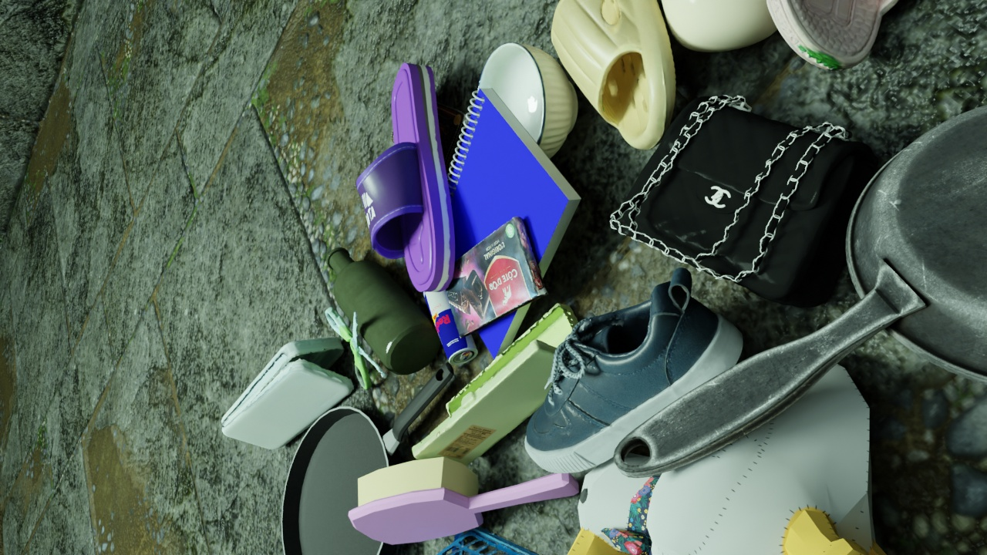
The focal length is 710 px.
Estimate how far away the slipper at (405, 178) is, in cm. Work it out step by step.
Edges: (402, 65), (432, 291)
Real size across the view ≈ 24.4 cm
Size in the image = √((432 - 402)² + (291 - 65)²) = 228 px
Depth = focal length · real size / size in the image = 710 · 24.4 / 228 = 76.0 cm
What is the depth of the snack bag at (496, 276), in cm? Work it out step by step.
Edges: (447, 299), (533, 253)
Real size across the view ≈ 9.3 cm
Size in the image = √((533 - 447)² + (299 - 253)²) = 98 px
Depth = focal length · real size / size in the image = 710 · 9.3 / 98 = 67.4 cm
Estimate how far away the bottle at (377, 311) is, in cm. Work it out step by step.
Edges: (335, 249), (426, 366)
Real size across the view ≈ 17.4 cm
Size in the image = √((426 - 335)² + (366 - 249)²) = 148 px
Depth = focal length · real size / size in the image = 710 · 17.4 / 148 = 83.5 cm
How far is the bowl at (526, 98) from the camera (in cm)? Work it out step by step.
Edges: (494, 50), (573, 128)
Real size across the view ≈ 10.6 cm
Size in the image = √((573 - 494)² + (128 - 50)²) = 111 px
Depth = focal length · real size / size in the image = 710 · 10.6 / 111 = 67.8 cm
